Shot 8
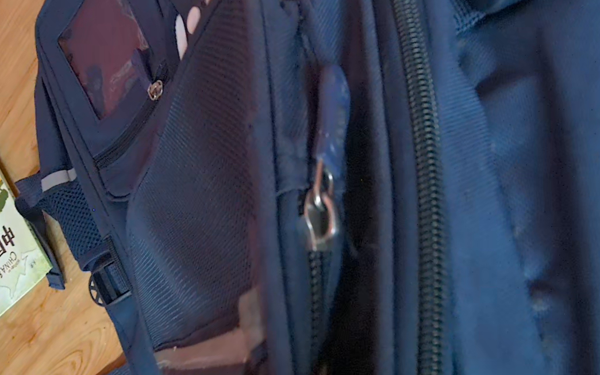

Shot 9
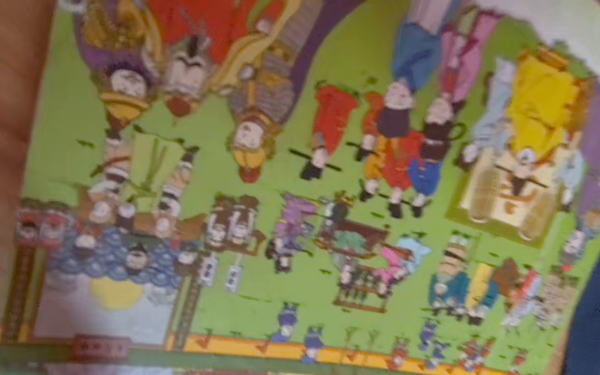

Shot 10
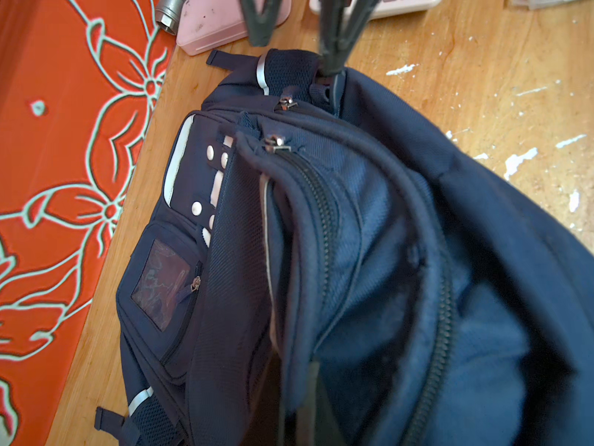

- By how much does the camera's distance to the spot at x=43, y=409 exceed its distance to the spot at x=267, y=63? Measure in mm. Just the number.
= 199
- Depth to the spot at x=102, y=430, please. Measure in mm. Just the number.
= 373
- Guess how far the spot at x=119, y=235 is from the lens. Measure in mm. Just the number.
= 430
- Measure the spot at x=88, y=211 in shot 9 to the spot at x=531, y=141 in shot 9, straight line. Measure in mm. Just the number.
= 138
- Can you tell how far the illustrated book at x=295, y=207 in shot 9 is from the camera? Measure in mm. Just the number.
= 118
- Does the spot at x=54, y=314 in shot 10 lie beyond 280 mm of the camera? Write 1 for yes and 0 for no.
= 1
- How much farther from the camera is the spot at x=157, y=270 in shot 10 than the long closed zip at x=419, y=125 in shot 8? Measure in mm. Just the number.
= 212
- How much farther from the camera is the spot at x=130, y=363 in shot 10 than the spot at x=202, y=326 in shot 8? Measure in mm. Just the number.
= 167
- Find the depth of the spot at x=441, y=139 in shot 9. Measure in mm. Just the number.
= 132
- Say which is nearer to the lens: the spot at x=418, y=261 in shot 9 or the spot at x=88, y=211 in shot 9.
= spot at x=88, y=211 in shot 9
